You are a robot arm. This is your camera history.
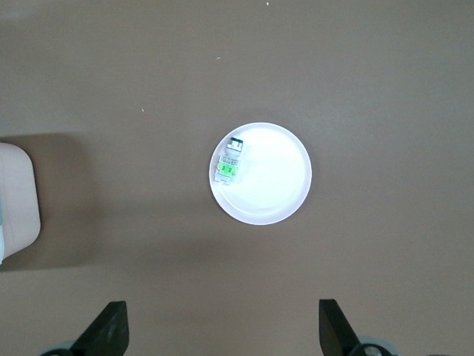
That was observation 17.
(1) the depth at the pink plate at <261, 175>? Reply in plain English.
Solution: Around 23.6 inches.
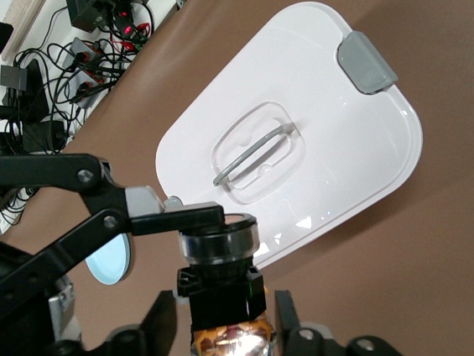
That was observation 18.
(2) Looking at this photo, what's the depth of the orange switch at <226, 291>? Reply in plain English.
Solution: Approximately 5.7 inches.
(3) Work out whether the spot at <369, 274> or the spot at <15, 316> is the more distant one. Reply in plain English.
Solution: It would be the spot at <369, 274>.
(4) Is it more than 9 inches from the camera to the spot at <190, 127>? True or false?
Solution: True
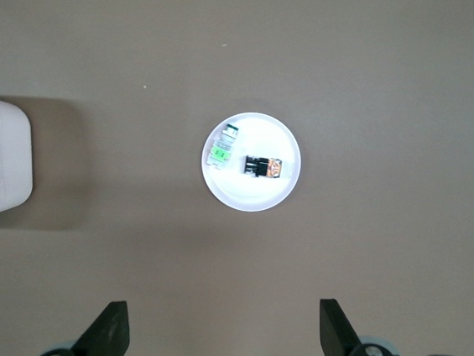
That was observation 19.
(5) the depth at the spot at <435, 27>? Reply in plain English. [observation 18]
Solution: Depth: 16.3 inches.
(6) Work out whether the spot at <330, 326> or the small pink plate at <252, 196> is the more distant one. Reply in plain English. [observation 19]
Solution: It would be the small pink plate at <252, 196>.
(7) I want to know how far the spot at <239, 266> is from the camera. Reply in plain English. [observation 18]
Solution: Approximately 6.0 inches.
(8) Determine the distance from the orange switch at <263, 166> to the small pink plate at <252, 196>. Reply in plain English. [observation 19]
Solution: Around 2.5 inches, point to point.
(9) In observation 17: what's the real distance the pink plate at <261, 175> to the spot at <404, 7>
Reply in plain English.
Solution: About 15.3 inches, straight-line.
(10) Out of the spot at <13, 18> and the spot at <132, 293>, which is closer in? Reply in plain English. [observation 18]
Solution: The spot at <132, 293> is closer to the camera.
